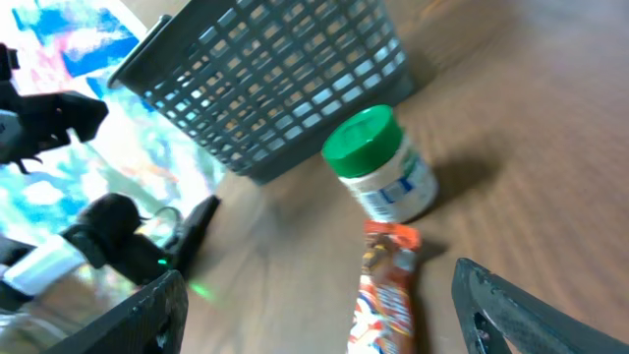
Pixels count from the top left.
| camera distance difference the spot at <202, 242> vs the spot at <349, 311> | 313 millimeters |
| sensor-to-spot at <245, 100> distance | 462 millimeters |
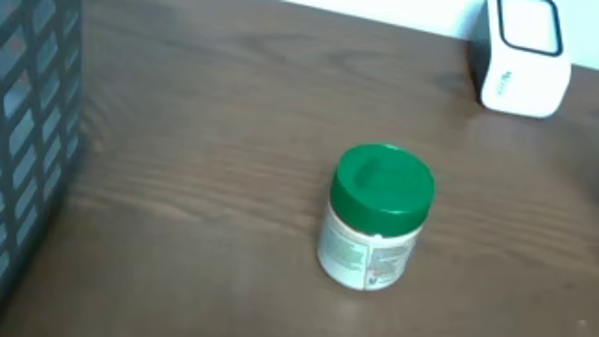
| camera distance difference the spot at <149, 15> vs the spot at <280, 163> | 130 millimeters |
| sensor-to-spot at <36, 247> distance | 412 millimeters |
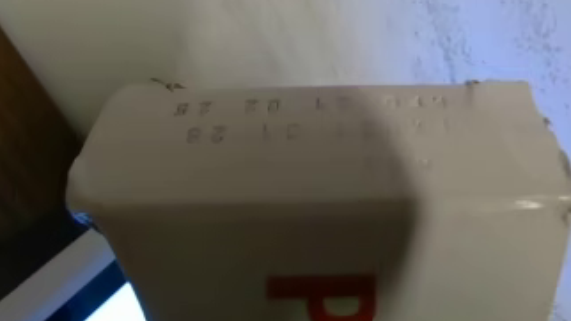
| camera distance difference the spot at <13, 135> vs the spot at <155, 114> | 137 millimeters |
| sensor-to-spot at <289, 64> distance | 155 millimeters |
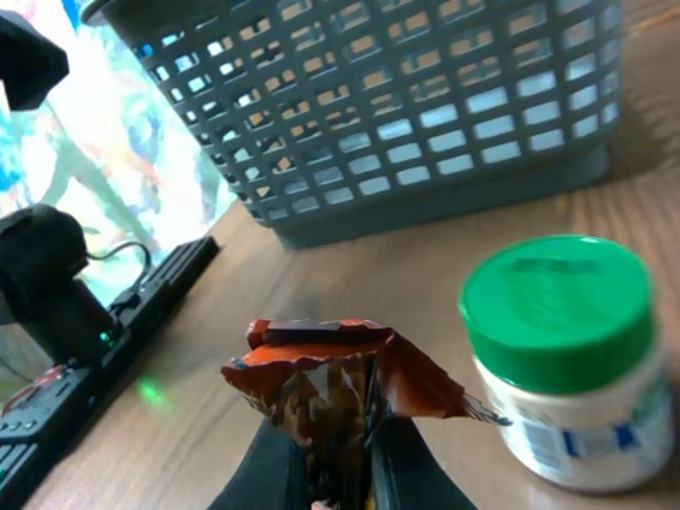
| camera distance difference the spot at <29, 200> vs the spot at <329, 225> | 657 millimeters |
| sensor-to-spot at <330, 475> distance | 61 millimeters |
